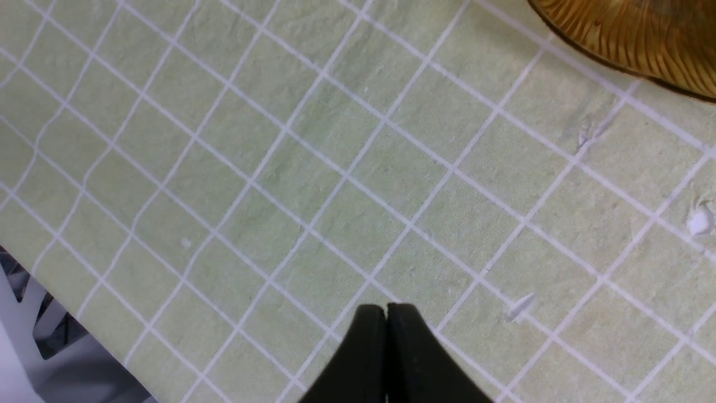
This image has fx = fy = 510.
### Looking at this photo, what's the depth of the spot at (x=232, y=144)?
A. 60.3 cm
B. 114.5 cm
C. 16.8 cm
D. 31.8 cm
D

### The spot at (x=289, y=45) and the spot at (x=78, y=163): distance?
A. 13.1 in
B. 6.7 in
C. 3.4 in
B

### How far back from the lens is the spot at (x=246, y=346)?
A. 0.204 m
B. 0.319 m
B

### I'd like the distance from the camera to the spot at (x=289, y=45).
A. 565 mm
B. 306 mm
B

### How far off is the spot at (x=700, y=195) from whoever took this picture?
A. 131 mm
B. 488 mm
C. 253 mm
C

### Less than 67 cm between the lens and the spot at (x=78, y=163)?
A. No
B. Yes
B

